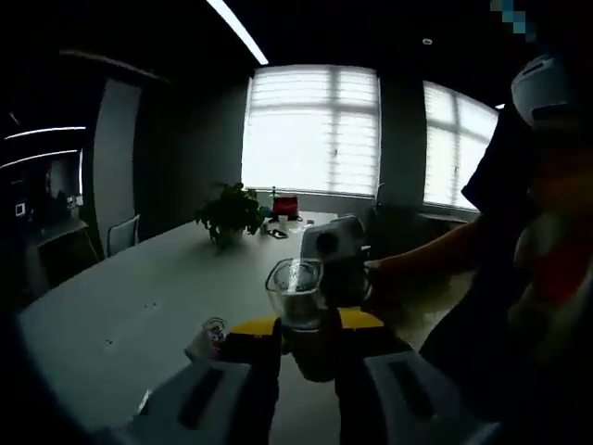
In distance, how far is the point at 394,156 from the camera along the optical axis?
2.170 metres

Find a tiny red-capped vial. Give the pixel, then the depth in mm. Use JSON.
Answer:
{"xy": [214, 331], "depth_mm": 264}

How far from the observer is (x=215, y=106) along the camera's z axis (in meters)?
2.317

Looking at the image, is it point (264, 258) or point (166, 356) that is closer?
point (166, 356)

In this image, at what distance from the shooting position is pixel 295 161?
8.062ft

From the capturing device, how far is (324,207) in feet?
8.126

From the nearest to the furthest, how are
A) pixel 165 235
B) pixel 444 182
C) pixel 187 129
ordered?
pixel 165 235 < pixel 444 182 < pixel 187 129

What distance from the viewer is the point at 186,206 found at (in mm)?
2690

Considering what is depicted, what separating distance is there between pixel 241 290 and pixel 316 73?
2.735 m

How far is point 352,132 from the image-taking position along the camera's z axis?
2260mm

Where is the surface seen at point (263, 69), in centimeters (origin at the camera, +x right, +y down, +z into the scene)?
(-53.1, -220.2, 218.0)

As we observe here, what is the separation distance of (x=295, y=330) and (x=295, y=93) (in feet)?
9.133

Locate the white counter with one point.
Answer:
(111,315)

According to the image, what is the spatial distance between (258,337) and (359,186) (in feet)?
8.253

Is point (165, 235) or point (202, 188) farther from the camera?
point (202, 188)

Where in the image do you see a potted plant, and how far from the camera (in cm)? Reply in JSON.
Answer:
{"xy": [230, 211], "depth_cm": 96.0}

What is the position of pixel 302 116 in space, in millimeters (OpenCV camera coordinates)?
(31, -1375, 2299)

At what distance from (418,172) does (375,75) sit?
1.474 m

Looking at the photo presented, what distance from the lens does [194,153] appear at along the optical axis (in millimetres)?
2497

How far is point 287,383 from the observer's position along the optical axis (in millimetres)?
307
